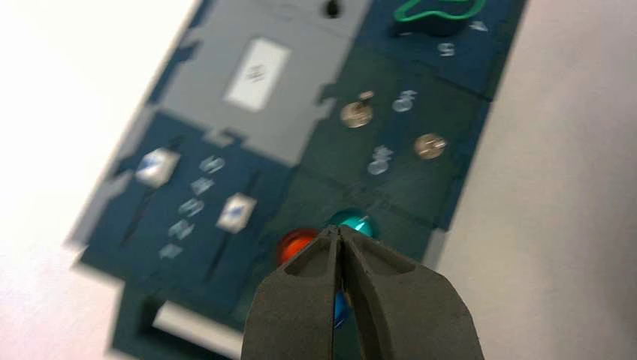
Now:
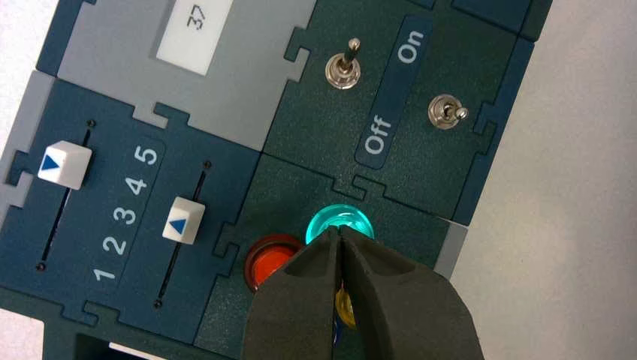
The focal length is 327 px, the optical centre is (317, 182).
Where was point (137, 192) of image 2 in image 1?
[204, 190]
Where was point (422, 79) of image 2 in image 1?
[412, 123]
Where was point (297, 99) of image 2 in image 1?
[323, 132]
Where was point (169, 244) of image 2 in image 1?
[221, 232]
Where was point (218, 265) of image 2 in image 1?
[257, 250]
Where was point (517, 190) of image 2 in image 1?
[495, 221]
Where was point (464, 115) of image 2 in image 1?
[443, 149]
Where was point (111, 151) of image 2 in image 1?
[188, 160]
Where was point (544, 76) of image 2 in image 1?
[512, 131]
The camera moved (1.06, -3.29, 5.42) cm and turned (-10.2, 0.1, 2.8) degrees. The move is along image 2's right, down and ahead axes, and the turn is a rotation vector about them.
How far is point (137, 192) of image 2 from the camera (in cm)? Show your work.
Match in image 1: (204, 190)
Lens distortion: small
Without the rotation = (204, 190) rotated by (10.2, -0.1, -2.8) degrees = (201, 137)
Disparity in x = 201 - 137 = 64 px
Pixels from centre = 201 - 317 = -116 px
Depth = (focal length * move right - pixels from centre * move ahead) / disparity = (327 * 1.06 - (-116) * 5.42) / 64 = (346.62 - (-628.72)) / 64 = 975.34 / 64 = 15.2 cm
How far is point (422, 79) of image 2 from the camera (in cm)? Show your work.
Match in image 1: (412, 123)
Lens distortion: small
Without the rotation = (412, 123) rotated by (10.2, -0.1, -2.8) degrees = (412, 55)
Disparity in y = 55 - 79 = -24 px
Pixels from centre = 55 - 182 = -127 px
Depth = (focal length * move down - pixels from centre * move ahead) / disparity = (327 * (-3.29) - (-127) * 5.42) / (-24) = (-1075.83 - (-688.34)) / (-24) = -387.49 / (-24) = 16.1 cm
